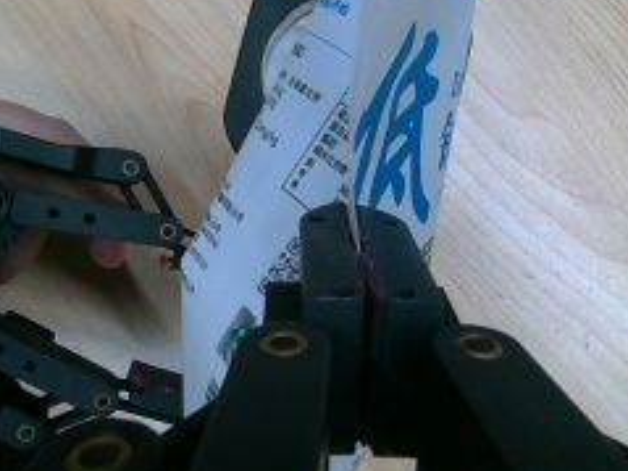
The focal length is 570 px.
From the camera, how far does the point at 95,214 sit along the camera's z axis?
0.167 m

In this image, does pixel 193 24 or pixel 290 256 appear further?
pixel 193 24

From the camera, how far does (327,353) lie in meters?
0.070

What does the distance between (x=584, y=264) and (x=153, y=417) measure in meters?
0.204

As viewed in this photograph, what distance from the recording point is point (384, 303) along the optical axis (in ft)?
0.258

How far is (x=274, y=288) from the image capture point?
9.6 cm

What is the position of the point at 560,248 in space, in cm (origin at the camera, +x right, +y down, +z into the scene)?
(11.5, 0.6, 27.0)

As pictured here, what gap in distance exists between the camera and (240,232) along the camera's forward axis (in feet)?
0.489

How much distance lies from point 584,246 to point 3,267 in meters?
0.244

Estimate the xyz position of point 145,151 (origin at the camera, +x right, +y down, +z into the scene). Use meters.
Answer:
(-0.078, -0.039, 0.262)

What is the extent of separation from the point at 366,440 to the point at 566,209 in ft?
0.723

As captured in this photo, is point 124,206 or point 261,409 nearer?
point 261,409

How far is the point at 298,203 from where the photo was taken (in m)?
0.143

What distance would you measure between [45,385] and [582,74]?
10.38 inches

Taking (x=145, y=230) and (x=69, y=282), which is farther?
(x=69, y=282)

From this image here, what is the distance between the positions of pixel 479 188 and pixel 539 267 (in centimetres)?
4.6

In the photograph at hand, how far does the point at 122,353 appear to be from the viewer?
0.840ft

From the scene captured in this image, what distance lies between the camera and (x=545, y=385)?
0.215 ft

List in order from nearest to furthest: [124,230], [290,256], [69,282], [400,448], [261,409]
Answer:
[261,409]
[400,448]
[290,256]
[124,230]
[69,282]

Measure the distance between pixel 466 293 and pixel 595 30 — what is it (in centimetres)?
14.2

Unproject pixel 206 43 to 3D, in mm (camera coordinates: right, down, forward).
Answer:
(-51, -90, 267)

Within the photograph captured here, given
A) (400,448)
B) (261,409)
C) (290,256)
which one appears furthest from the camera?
(290,256)

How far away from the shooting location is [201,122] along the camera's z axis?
264 millimetres
